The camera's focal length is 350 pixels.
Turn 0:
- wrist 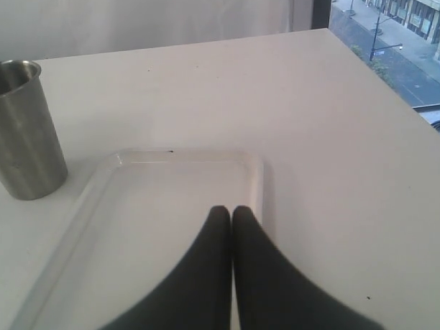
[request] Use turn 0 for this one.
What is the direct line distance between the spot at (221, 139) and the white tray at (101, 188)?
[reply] 0.156 m
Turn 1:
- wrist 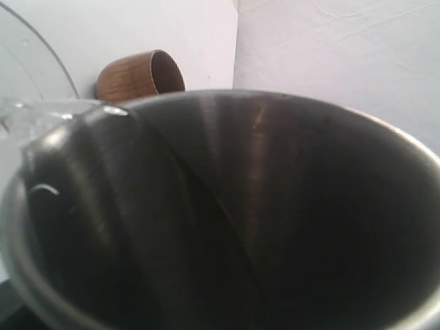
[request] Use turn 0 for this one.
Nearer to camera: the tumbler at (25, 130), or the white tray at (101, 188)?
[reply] the tumbler
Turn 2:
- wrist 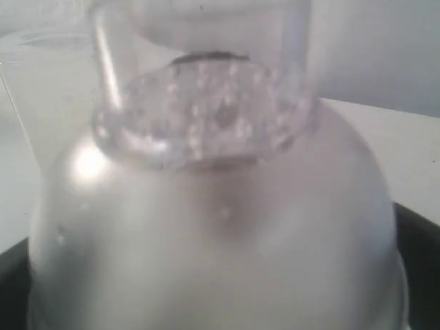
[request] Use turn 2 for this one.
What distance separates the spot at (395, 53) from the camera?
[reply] 0.520 m
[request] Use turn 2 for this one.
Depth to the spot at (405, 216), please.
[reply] 0.105 m
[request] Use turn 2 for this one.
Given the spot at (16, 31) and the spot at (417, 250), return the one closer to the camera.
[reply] the spot at (417, 250)
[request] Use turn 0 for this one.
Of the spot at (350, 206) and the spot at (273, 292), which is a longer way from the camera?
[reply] the spot at (350, 206)
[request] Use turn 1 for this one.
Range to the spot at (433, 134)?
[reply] 0.641 m
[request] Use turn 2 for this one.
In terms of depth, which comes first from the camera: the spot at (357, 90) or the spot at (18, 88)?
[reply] the spot at (18, 88)
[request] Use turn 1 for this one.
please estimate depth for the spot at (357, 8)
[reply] 0.855 m
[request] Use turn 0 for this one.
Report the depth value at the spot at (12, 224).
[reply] 0.357 m
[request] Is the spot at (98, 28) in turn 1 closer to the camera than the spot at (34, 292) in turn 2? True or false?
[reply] false
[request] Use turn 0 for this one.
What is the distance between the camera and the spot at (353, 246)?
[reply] 0.312 m
